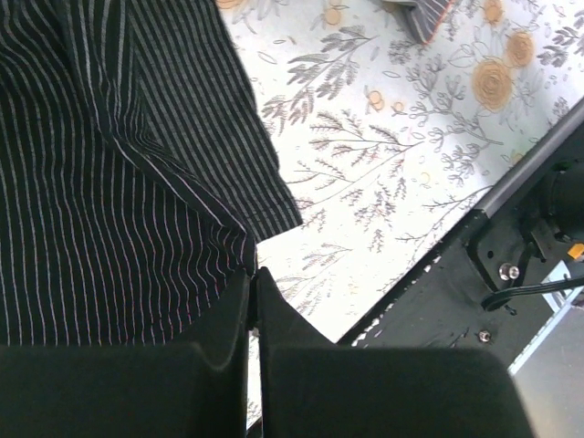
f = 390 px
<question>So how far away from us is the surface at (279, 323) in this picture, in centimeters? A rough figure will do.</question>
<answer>9</answer>
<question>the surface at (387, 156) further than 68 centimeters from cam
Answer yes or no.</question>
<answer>No.</answer>
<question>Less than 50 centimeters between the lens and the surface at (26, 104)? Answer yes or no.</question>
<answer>Yes.</answer>
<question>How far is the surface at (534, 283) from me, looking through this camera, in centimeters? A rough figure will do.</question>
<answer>32</answer>
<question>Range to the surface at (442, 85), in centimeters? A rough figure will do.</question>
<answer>30</answer>
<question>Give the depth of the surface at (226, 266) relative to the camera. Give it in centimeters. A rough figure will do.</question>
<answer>23</answer>
